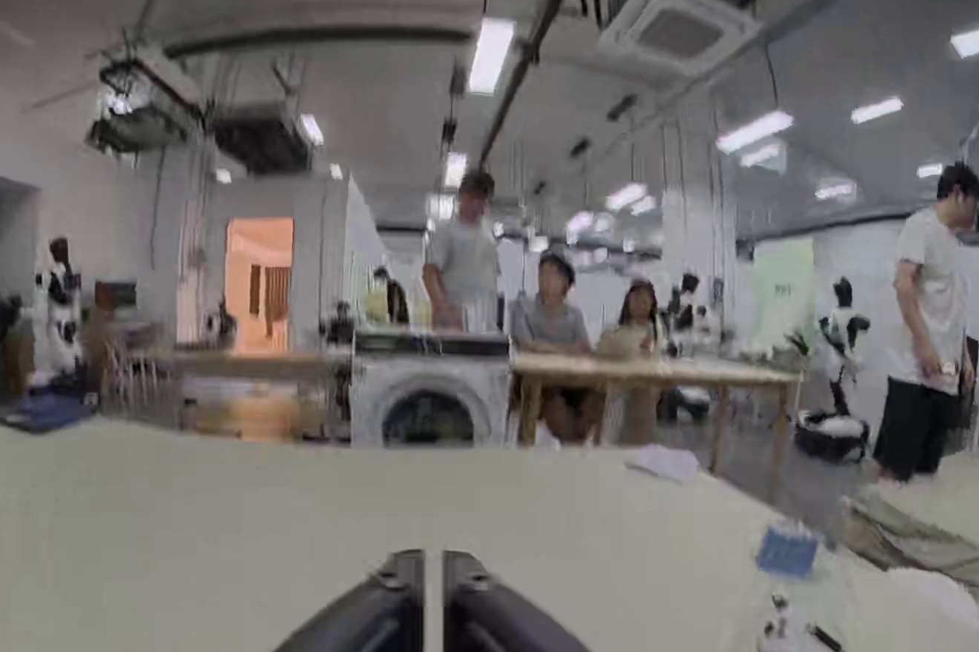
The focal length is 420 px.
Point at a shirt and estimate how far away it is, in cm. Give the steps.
Location: (460, 249)
Opposite edges: (432, 265), (498, 268)
Apparent size = sqrt((498 - 432)^2 + (268 - 265)^2) = 66 px
Physical size ≈ 34.5 cm
Depth = focal length * physical size / apparent size = 420 * 34.5 / 66 = 219.5 cm
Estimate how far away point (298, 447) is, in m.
1.015
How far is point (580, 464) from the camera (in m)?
0.959
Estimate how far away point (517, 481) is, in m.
0.844
